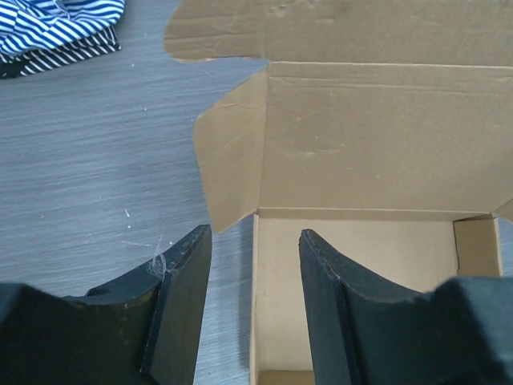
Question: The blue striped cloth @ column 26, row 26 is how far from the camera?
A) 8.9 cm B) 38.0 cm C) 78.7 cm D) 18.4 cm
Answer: B

